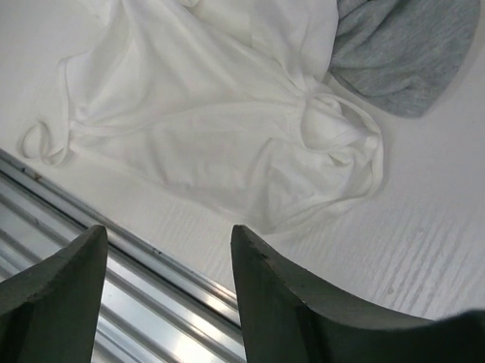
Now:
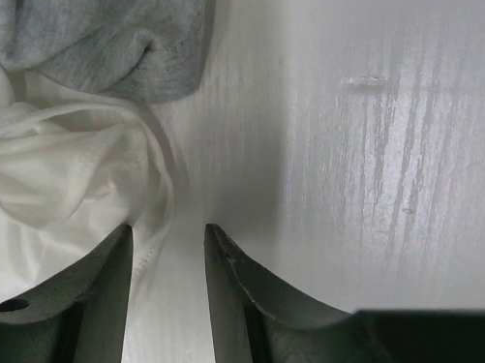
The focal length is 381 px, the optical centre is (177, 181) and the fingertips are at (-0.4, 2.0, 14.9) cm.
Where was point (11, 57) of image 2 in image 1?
[342, 58]
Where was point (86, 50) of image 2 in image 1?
[374, 73]
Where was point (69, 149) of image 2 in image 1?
[341, 123]
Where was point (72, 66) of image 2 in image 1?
[364, 77]
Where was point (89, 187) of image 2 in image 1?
[338, 150]
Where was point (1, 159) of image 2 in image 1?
[311, 106]
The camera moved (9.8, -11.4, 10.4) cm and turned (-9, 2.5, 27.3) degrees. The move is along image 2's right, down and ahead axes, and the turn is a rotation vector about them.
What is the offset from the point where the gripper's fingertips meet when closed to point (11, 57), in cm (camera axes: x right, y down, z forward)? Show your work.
Match in image 1: (342, 58)
Lens distortion: small
Corrected for the turn = (342, 58) rotated by (9, -2.5, -27.3) degrees = (242, -72)
Disparity in x = 242 - 11 = 231 px
Pixels from centre = 242 - 177 = 65 px
Depth = (focal length * move right - pixels from centre * move ahead) / disparity = (381 * 9.8 - 65 * 10.4) / 231 = (3733.8 - 676) / 231 = 3057.8 / 231 = 13.2 cm
Right of the camera = (x - centre x) * depth / focal length = (11 - 177) * 13.2 / 381 = -5.8 cm
Down from the camera = (y - centre y) * depth / focal length = (57 - 181) * 13.2 / 381 = -4.3 cm
From the fingertips = (right, down, depth) - fingertips = (-5.8, -4.3, 13.2) - (-0.4, 2.0, 14.9) = (-5.4, -6.3, -1.7) cm
Between the fingers? no
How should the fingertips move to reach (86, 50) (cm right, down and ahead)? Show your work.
Match in image 1: (374, 73)
Lens distortion: small
Corrected for the turn = (374, 73) rotated by (9, -2.5, -27.3) degrees = (279, -72)
Disparity in x = 279 - 86 = 193 px
Pixels from centre = 279 - 177 = 102 px
Depth = (focal length * move right - pixels from centre * move ahead) / disparity = (381 * 9.8 - 102 * 10.4) / 193 = (3733.8 - 1060.8) / 193 = 2673 / 193 = 13.8 cm
Right of the camera = (x - centre x) * depth / focal length = (86 - 177) * 13.8 / 381 = -3.3 cm
Down from the camera = (y - centre y) * depth / focal length = (50 - 181) * 13.8 / 381 = -4.7 cm
From the fingertips = (right, down, depth) - fingertips = (-3.3, -4.7, 13.8) - (-0.4, 2.0, 14.9) = (-2.9, -6.7, -1.1) cm
Between the fingers? no
